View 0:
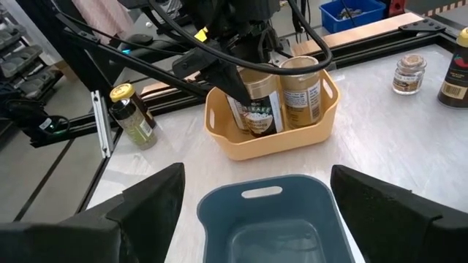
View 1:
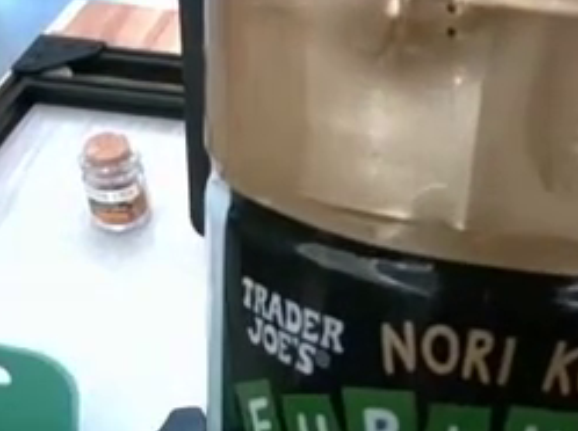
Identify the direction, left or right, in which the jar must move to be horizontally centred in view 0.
Left.
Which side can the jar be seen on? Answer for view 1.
Left.
